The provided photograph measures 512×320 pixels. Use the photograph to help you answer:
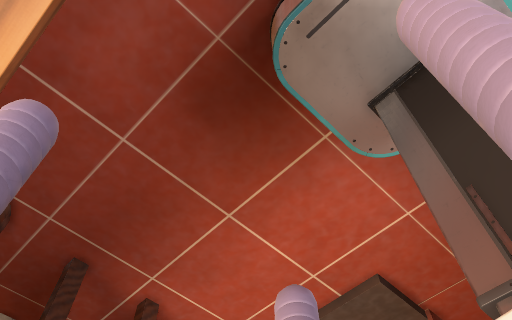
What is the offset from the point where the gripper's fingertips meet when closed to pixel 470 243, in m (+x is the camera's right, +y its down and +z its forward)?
(0.320, 0.124, 0.491)

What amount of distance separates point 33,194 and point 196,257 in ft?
2.15

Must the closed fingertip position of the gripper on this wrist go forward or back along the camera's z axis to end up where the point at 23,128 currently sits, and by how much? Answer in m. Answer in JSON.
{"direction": "back", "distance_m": 0.029}

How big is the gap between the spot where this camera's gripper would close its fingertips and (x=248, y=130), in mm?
1280

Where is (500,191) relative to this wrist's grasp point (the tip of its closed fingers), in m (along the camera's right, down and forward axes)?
(0.373, 0.048, 0.507)

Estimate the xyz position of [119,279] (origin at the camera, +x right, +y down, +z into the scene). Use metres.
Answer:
(-0.577, 0.505, 1.805)

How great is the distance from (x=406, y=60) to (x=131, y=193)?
1038 mm

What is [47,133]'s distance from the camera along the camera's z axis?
120 mm

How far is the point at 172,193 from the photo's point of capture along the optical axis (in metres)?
1.56

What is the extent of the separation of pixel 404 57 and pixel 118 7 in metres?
0.78

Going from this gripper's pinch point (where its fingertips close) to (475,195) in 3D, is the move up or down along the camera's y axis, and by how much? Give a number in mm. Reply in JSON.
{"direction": "down", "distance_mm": 56}

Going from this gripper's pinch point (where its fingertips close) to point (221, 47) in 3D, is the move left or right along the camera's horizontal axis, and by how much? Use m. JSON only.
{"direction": "left", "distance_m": 0.100}

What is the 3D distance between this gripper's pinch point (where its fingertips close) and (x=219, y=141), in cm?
130.5

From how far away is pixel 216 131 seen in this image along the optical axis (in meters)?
1.42

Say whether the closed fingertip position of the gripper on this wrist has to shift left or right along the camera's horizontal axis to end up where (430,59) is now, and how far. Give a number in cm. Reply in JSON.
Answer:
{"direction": "right", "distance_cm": 3.8}

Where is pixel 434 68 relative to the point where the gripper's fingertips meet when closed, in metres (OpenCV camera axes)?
(0.039, -0.018, -0.054)

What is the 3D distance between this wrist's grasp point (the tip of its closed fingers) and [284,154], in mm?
1332

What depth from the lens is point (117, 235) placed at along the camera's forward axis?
1.67 metres

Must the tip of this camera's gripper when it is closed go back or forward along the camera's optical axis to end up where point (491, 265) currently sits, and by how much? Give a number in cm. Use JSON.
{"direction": "forward", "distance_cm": 44.7}

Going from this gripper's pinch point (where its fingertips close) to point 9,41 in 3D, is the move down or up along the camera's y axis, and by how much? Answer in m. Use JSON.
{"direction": "up", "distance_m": 0.113}
